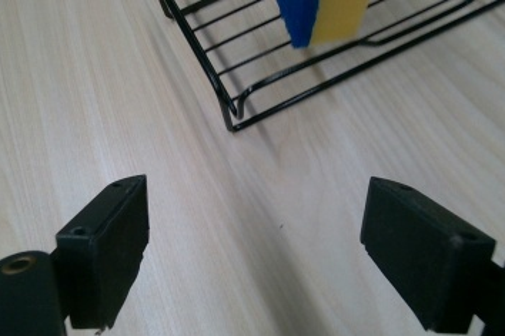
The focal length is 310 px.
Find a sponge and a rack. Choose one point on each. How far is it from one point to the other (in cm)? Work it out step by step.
Sponge: pixel (320, 20), depth ≈ 14.9 cm
Rack: pixel (403, 22), depth ≈ 20.3 cm
Difference across the image ≈ 7.6 cm
Depth difference = 20.3 − 14.9 = 5.4 cm
Total distance = √(difference across the image² + depth difference²) = √(7.6² + 5.4²) = 9.3 cm
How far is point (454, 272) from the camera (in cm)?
6.5
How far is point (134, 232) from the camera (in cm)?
8.5
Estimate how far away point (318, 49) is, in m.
0.204
